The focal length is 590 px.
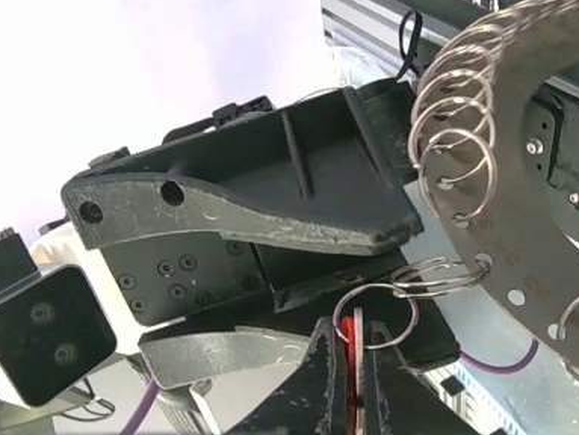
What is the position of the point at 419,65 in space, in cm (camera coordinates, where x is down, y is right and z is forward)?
(-15.5, 13.3, 60.0)

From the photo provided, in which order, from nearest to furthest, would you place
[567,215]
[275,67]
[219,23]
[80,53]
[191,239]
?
[191,239] < [567,215] < [80,53] < [219,23] < [275,67]

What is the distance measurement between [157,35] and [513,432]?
25.91 inches

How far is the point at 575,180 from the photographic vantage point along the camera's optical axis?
460mm

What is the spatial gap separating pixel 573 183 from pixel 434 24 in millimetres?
212

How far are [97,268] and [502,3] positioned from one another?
39.7 centimetres

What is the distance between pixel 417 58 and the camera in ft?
1.978

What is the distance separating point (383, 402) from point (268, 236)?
0.253 feet

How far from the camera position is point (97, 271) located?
0.223 m

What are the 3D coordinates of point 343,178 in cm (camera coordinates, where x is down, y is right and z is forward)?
(-1.0, 1.5, 16.2)

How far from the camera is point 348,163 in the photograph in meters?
0.170

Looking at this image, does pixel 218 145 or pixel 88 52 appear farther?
pixel 88 52

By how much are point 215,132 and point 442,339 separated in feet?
0.306

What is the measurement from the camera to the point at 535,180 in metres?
0.501

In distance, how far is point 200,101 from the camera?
30.14 inches

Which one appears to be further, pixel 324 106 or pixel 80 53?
pixel 80 53

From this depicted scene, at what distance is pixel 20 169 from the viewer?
2.352 feet

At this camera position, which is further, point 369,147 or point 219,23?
point 219,23

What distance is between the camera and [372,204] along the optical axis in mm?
143

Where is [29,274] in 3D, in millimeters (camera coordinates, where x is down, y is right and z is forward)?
(21, -94, 227)

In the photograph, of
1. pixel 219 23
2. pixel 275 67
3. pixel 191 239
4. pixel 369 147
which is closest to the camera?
pixel 369 147

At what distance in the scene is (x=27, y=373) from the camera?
21.3 cm

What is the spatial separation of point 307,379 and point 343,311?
3.13 inches
